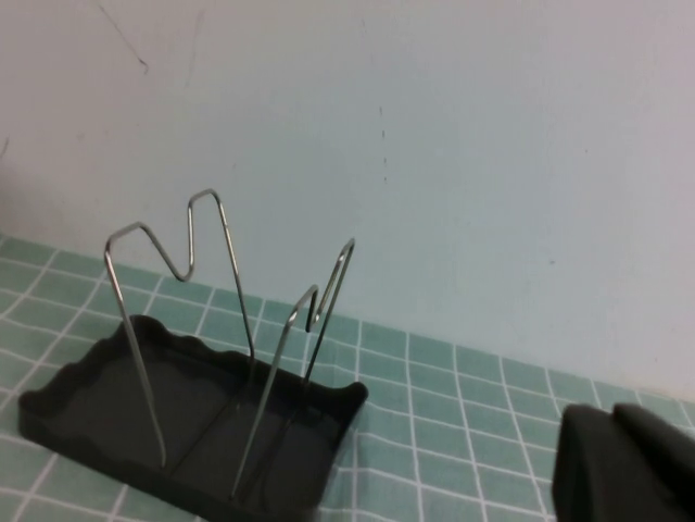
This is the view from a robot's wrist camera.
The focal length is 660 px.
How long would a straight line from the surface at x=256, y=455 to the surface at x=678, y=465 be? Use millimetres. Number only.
396

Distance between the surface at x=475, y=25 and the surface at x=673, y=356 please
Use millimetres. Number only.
387

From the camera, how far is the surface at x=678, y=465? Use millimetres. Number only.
92

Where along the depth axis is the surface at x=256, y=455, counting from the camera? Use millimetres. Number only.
460

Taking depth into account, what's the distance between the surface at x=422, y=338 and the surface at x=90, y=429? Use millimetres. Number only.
330

